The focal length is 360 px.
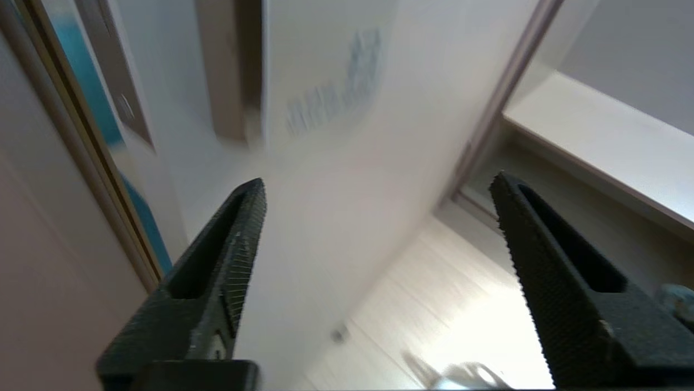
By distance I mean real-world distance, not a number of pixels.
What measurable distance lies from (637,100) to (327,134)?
133.3 cm

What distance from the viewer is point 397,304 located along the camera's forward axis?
3.409ft

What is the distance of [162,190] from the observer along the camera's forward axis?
0.753 ft

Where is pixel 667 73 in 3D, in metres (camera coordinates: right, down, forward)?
(0.998, -0.380, 1.122)

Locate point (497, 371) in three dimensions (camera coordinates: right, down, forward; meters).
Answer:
(0.407, 0.478, 0.963)

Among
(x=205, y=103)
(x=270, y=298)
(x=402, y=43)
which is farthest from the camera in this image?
(x=270, y=298)

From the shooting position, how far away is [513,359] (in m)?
0.993

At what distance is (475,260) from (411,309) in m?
0.302

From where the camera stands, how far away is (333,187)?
0.433 meters

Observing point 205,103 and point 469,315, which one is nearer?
point 205,103

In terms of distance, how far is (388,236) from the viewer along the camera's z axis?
0.887 metres

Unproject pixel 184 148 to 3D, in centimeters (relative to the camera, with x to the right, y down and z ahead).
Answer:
(-9.8, -2.8, 21.7)

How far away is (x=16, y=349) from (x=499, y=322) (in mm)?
1071

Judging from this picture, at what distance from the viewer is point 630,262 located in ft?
4.010

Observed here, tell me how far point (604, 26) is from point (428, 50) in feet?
3.592

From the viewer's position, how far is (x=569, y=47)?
4.033 ft

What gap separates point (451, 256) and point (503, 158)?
51.4 centimetres

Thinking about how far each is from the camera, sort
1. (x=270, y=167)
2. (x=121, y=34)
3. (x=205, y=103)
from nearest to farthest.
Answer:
(x=121, y=34) → (x=205, y=103) → (x=270, y=167)

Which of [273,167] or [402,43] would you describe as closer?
[273,167]

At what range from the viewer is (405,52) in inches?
15.44

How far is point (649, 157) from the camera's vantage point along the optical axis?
3.414 ft

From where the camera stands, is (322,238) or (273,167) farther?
(322,238)

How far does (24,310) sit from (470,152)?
1092 mm
